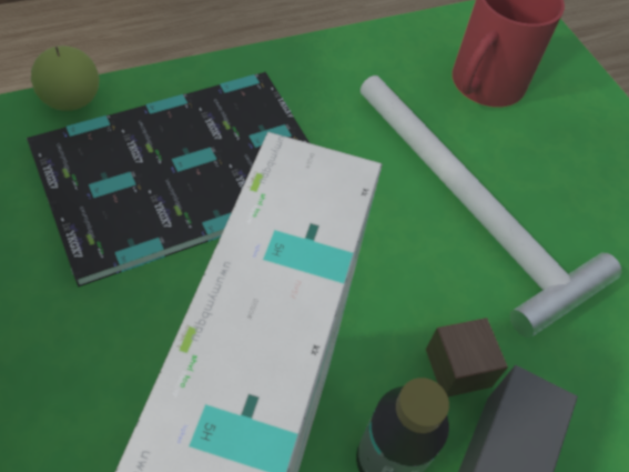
Quick one: depth of the book at pixel x=155, y=173? Answer: Approx. 63.4 cm
Quick one: depth of the bottle at pixel x=404, y=435? Answer: Approx. 42.6 cm
Quick one: depth of the mug at pixel x=506, y=38? Answer: Approx. 66.3 cm
Quick one: depth of the spot at x=31, y=142? Answer: Approx. 64.1 cm
Quick one: depth of the cube at pixel x=466, y=357? Answer: Approx. 52.5 cm
Quick one: depth of the spot at x=333, y=437? Answer: Approx. 52.6 cm
